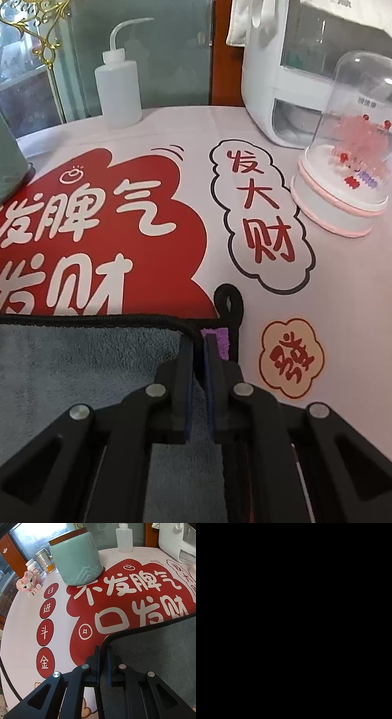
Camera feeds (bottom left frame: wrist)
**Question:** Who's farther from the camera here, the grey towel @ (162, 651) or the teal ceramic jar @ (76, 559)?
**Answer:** teal ceramic jar

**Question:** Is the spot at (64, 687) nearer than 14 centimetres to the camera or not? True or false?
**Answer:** True.

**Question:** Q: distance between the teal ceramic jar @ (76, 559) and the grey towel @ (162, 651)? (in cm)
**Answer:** 22.0

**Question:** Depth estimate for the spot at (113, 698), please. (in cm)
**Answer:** 8.9

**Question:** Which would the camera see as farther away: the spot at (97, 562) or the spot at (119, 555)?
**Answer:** spot at (119, 555)

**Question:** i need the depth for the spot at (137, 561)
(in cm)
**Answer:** 23.3

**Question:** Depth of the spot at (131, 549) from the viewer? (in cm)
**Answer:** 26.6

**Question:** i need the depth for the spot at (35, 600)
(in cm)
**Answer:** 24.6

